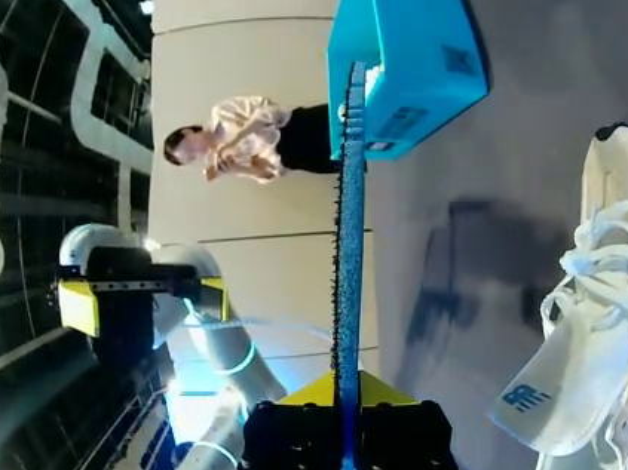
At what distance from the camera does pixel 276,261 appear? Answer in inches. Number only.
74.2
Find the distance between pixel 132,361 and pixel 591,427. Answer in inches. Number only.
12.9
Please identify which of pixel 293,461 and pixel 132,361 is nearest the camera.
pixel 293,461
